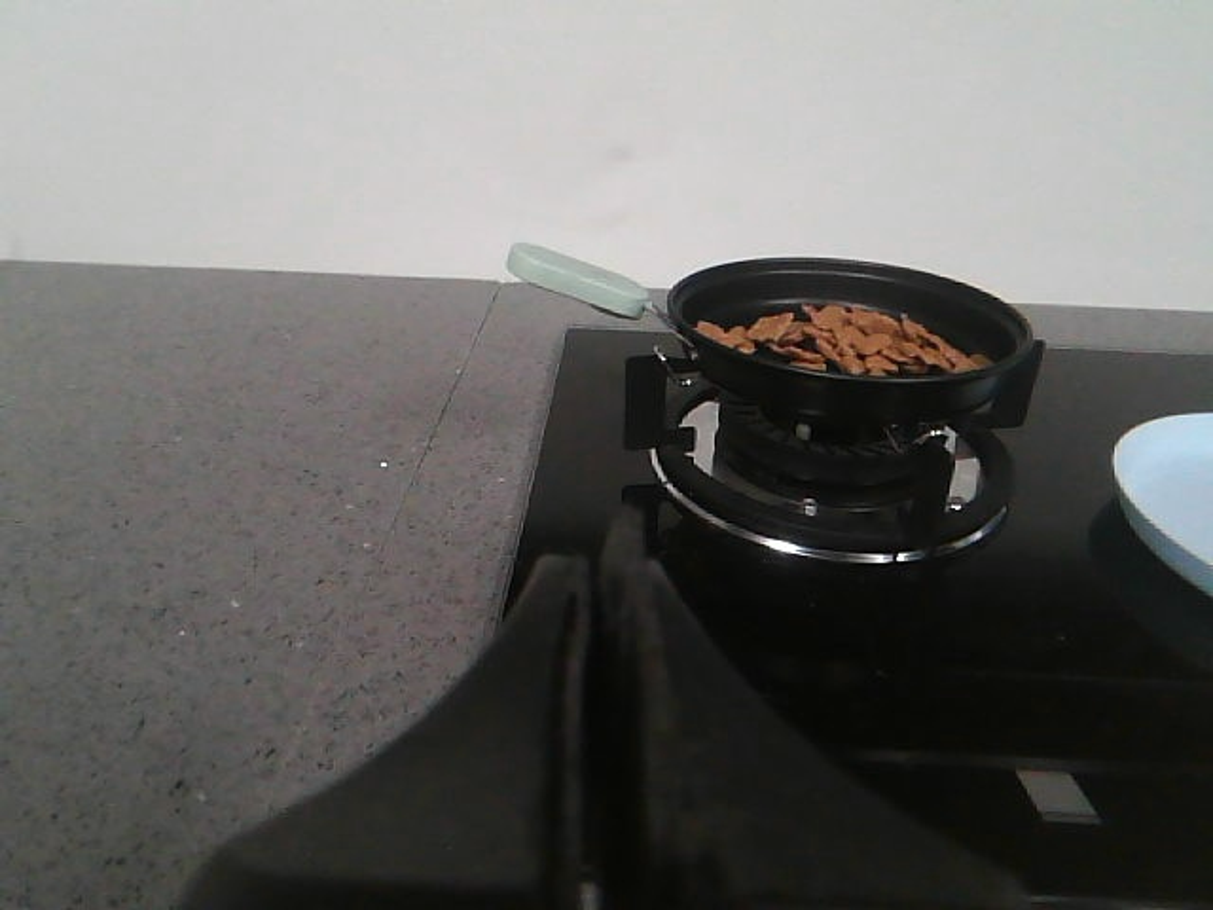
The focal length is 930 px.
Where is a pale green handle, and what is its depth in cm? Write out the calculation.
Pixel: (579, 279)
Edge pixels: (508, 254), (648, 306)
Size in the image = sqrt((648 - 508)**2 + (306 - 254)**2) = 149 px
Physical size ~ 6.5 cm
Distance = focal length * physical size / size in the image = 930 * 6.5 / 149 = 40.6 cm
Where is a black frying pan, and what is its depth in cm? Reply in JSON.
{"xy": [853, 351], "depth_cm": 43.1}
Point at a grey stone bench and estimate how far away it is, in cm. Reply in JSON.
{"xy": [228, 531], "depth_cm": 42.2}
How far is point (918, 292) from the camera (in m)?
0.497
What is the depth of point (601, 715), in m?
0.100
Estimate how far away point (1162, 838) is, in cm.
28.7
